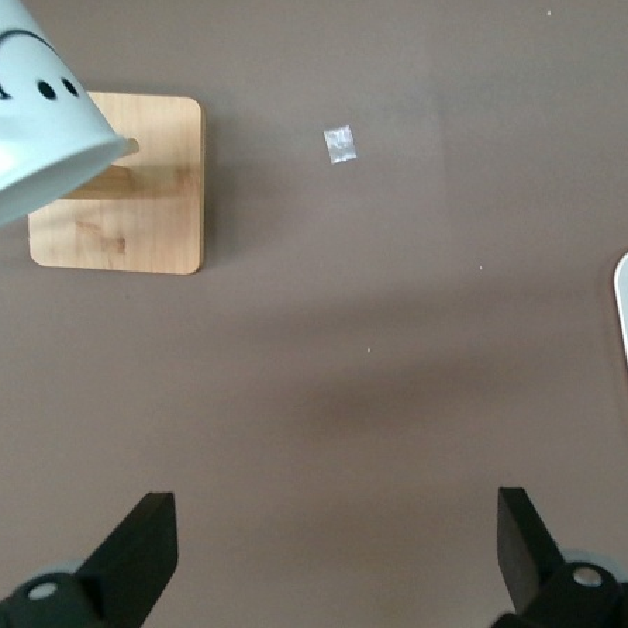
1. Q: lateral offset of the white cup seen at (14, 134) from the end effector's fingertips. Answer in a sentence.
Centering the tool tip on the white cup seen at (14, 134) calls for a sideways translation of 14.0 cm to the left.
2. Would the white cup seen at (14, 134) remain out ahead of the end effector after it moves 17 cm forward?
No
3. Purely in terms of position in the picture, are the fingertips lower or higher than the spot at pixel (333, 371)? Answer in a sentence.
In the picture, the fingertips appear lower than the spot at pixel (333, 371).
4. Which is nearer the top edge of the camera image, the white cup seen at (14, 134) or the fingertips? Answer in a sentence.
The white cup seen at (14, 134) is closer to the top edge than the fingertips.
